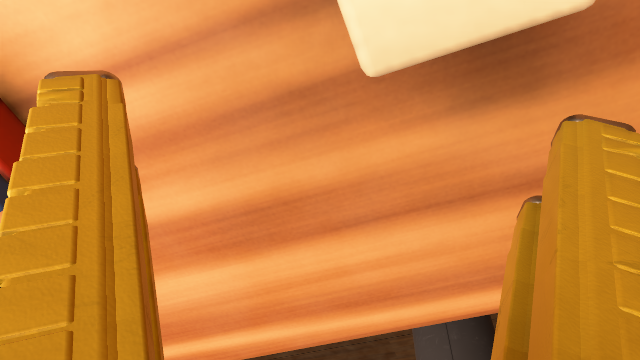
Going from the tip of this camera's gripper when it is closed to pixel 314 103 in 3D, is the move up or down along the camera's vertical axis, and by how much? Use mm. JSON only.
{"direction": "up", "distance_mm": 23}

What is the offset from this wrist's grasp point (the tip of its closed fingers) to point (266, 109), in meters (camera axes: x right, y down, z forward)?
(-0.028, -0.021, 0.049)

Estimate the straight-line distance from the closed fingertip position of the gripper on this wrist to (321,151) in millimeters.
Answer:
62

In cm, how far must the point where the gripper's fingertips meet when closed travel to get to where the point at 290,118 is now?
5.8

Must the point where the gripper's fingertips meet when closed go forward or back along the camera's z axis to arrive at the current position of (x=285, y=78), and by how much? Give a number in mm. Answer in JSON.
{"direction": "forward", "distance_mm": 40}

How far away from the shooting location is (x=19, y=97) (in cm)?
19.6

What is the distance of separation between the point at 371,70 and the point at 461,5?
28 millimetres

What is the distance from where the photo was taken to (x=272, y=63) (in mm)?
183

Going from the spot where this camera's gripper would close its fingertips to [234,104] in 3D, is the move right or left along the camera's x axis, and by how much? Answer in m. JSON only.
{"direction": "left", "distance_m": 0.041}

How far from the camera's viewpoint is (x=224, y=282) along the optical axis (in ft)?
0.88

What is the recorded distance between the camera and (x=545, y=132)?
0.20 metres

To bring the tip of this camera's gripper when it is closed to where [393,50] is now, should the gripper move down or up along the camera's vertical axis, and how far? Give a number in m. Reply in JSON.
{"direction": "up", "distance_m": 0.026}

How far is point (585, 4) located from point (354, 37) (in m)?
0.06

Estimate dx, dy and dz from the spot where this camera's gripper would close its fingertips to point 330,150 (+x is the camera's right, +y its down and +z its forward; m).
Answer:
(-0.001, -0.005, 0.061)

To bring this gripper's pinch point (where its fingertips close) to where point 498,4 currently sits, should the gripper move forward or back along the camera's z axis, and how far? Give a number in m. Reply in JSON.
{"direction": "back", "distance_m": 0.029}

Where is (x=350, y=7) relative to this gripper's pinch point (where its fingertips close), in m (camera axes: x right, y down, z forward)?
(0.002, -0.035, -0.027)

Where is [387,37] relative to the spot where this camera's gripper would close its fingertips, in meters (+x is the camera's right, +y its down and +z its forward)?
(0.012, -0.029, -0.023)

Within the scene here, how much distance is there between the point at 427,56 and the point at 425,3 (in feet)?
0.05

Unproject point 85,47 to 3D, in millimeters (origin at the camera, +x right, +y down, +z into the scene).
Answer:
(-90, -51, 181)

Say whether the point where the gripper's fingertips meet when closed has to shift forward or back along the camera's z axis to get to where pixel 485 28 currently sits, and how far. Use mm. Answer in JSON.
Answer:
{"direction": "back", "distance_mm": 26}
